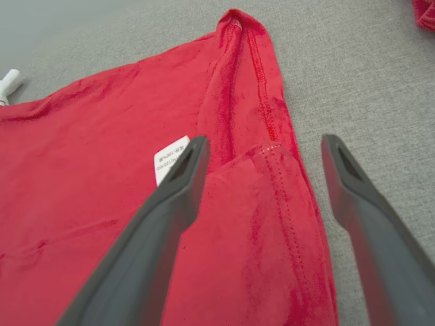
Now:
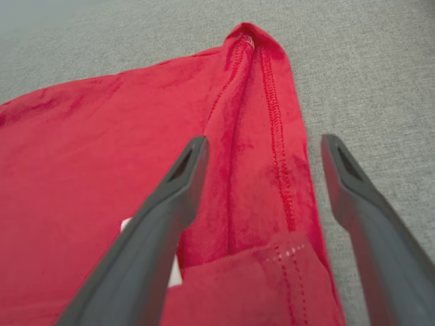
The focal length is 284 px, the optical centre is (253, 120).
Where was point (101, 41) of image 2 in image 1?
[118, 41]
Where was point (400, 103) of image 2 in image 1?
[354, 54]
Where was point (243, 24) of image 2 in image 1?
[230, 10]
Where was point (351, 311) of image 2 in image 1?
[320, 194]
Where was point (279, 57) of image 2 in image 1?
[262, 33]
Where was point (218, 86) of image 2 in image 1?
[215, 60]
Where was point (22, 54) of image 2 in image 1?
[52, 61]
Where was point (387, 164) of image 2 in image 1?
[344, 98]
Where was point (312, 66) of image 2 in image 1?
[288, 37]
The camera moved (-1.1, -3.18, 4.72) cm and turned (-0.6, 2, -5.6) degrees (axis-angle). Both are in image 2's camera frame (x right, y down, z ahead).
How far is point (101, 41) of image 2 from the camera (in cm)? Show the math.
Match in image 1: (118, 41)
Lens distortion: small
With the camera's turn undone = (118, 41) rotated by (0.6, -2, 5.6) degrees = (114, 23)
Disparity in y = 23 - 41 = -18 px
Pixels from centre = 23 - 120 = -97 px
Depth = (focal length * move down - pixels from centre * move ahead) / disparity = (284 * (-3.18) - (-97) * 4.72) / (-18) = (-903.12 - (-457.84)) / (-18) = -445.28 / (-18) = 24.7 cm
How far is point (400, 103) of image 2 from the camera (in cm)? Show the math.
Match in image 1: (354, 54)
Lens distortion: small
With the camera's turn undone = (354, 54) rotated by (0.6, -2, 5.6) degrees = (349, 61)
Disparity in x = 349 - 400 = -51 px
Pixels from centre = 349 - 253 = 96 px
Depth = (focal length * move right - pixels from centre * move ahead) / disparity = (284 * (-1.1) - 96 * 4.72) / (-51) = (-312.4 - 453.12) / (-51) = -765.52 / (-51) = 15.0 cm
